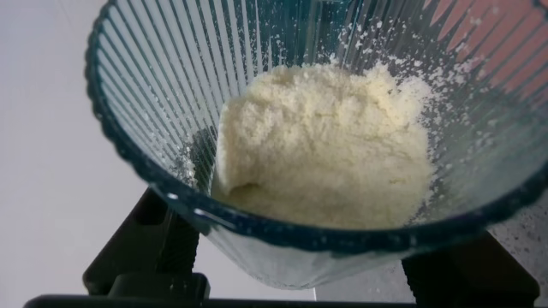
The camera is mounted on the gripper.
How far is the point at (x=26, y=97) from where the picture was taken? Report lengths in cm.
42.7
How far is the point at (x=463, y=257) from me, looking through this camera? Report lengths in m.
0.073
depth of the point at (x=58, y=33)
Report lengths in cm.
44.0
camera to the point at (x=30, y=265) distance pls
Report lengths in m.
0.427
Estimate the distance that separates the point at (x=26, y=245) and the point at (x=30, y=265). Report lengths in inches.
1.3
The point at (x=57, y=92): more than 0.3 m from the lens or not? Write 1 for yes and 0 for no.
1
